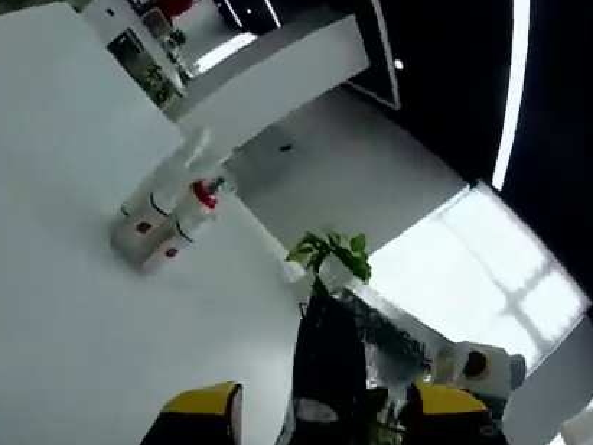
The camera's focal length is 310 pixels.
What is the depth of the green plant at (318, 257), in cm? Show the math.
Physical size ≈ 37.5 cm
Opposite edges: (286, 258), (368, 256)
Size in the image = √((368 - 286)² + (258 - 256)²) = 82 px
Distance from the camera = focal length × physical size / size in the image = 310 × 37.5 / 82 = 141.8 cm
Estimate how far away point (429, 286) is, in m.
2.515
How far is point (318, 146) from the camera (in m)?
3.390
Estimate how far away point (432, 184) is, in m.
2.872
